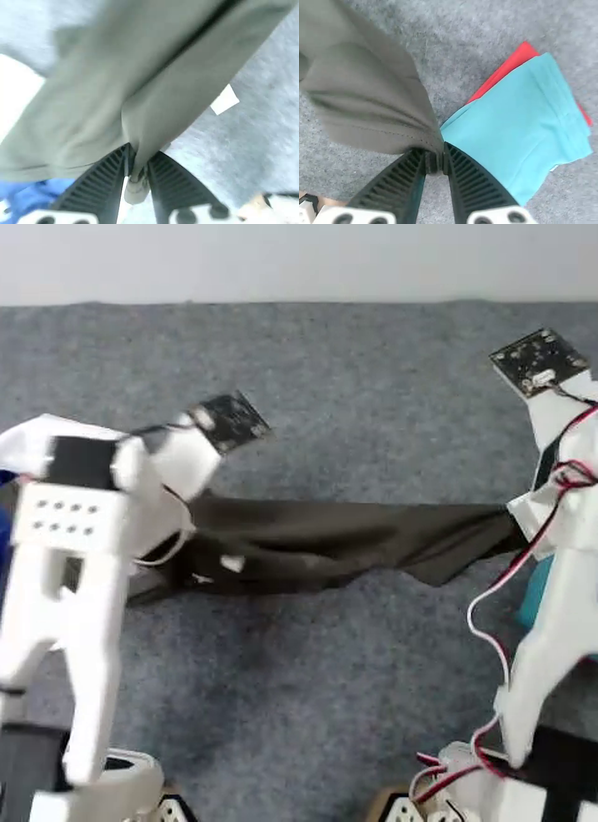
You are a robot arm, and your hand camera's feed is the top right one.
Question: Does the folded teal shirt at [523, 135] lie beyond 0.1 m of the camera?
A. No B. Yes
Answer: B.

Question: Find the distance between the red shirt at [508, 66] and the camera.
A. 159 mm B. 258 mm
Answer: B.

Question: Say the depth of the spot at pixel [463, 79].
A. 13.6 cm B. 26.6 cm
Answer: B.

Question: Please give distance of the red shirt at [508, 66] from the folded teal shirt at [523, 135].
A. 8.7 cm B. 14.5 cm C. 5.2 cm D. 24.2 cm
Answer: A.

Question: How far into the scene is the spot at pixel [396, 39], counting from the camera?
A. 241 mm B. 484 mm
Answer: A.

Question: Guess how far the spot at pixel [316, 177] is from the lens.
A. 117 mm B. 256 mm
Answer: B.

